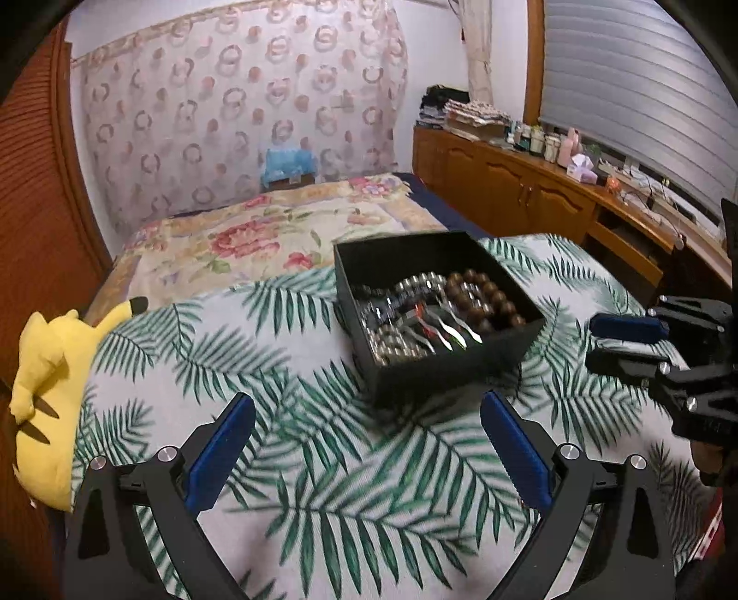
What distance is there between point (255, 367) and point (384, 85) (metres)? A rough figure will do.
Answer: Approx. 2.1 m
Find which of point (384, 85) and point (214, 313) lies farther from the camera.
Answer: Point (384, 85)
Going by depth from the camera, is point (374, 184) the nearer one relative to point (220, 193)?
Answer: Yes
